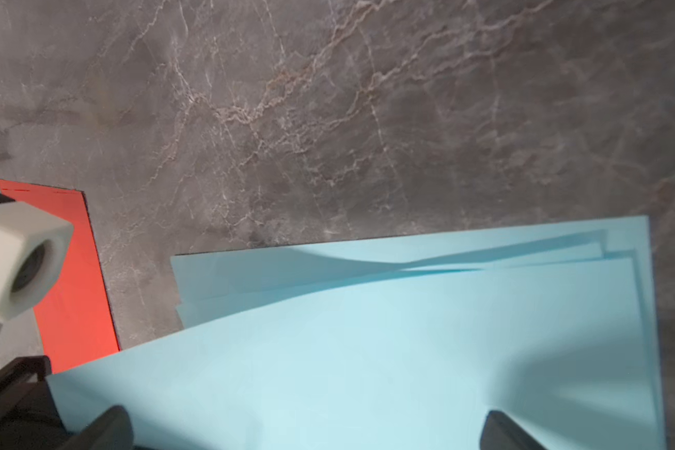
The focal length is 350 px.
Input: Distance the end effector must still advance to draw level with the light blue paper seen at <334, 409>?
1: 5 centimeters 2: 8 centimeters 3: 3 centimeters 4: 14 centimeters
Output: 3
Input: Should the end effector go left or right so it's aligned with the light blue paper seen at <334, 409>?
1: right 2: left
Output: 1
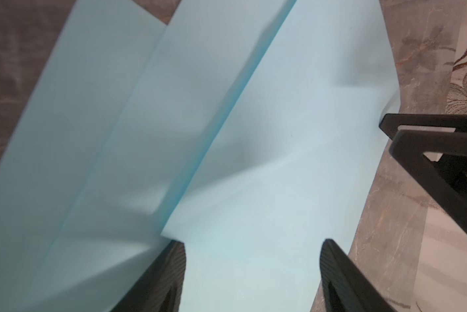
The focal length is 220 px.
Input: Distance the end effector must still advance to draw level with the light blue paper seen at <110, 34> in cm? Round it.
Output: 1 centimeter
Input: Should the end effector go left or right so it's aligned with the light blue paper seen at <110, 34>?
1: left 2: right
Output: 1
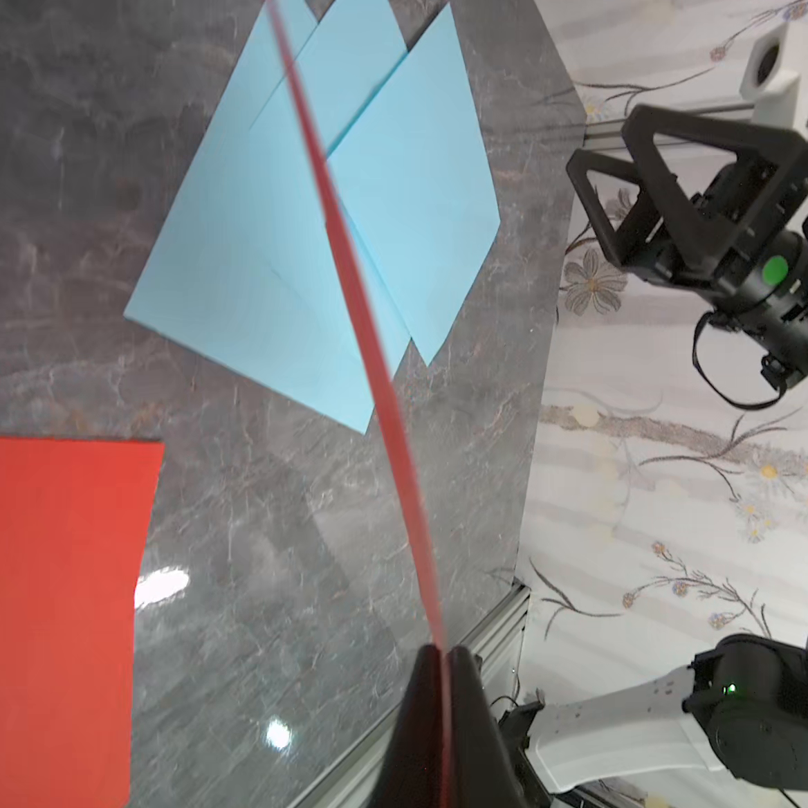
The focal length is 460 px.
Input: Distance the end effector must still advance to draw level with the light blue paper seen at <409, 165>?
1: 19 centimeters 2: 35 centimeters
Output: 2
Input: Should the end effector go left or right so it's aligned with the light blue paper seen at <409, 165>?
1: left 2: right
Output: 1
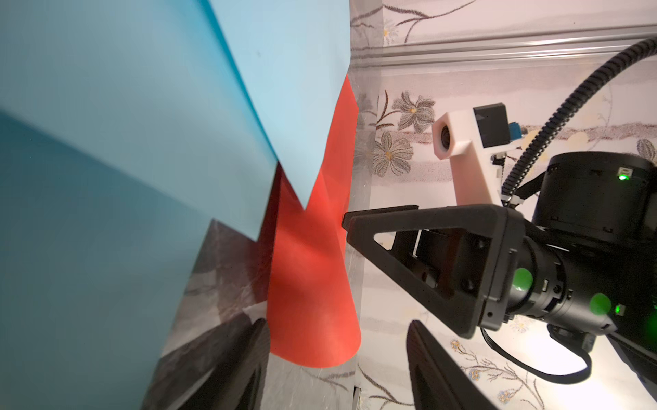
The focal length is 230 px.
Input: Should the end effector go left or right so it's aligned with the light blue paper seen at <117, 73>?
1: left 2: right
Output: 1
